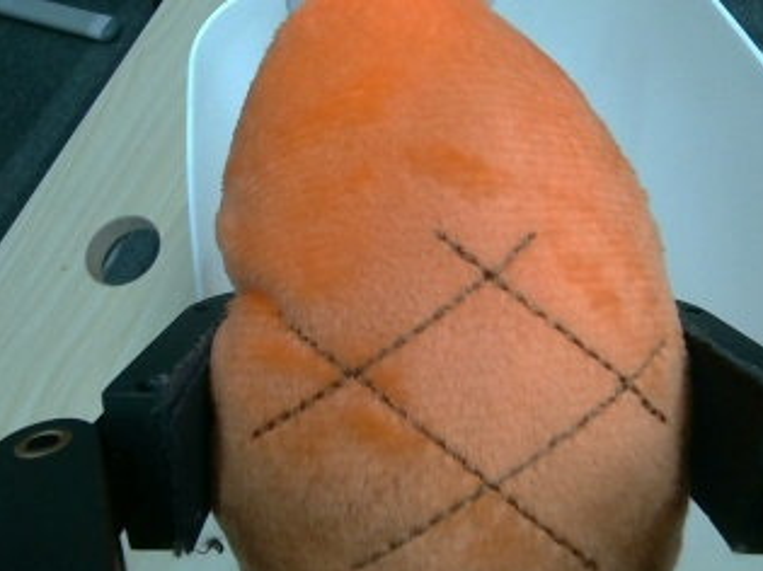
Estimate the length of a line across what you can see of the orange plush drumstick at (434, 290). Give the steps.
Actual size ~ 6.0 cm
Edges: (236, 290), (669, 290)
Size in pixels = 669 - 236 = 433 px
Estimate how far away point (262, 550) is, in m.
0.069
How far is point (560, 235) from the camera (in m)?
0.064
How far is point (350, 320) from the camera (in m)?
0.063
